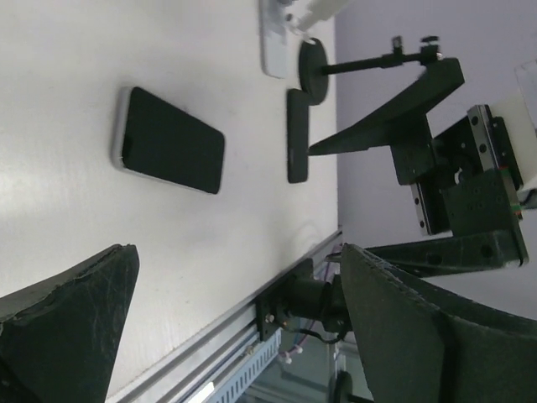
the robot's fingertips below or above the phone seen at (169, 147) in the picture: Below
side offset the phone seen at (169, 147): Left 6 centimetres
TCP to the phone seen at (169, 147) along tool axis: 17 centimetres
